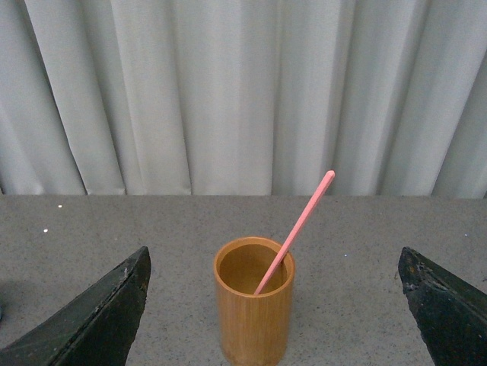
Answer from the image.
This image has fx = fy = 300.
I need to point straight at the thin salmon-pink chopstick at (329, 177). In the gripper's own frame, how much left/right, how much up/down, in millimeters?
Right: 72 millimeters; down: 66 millimeters.
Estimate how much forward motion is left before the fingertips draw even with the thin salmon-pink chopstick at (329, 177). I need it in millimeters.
Roughly 176 millimeters.
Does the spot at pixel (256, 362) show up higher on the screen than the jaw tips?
No.
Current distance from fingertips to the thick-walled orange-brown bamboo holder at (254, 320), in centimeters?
Roughly 20.9 centimeters.
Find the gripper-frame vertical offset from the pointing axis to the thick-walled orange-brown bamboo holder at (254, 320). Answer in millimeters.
Down: 180 millimeters.
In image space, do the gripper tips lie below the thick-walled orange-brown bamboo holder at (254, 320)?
No.
